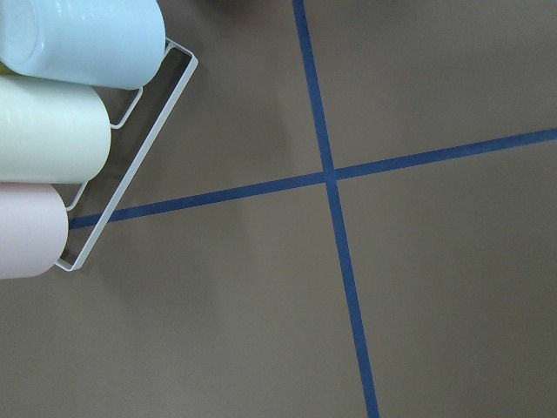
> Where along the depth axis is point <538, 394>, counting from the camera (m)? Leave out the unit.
0.343
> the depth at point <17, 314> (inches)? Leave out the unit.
15.1
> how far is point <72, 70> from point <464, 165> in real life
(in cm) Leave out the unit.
30.7
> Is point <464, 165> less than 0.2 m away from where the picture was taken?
No.
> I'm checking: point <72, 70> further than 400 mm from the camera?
No.
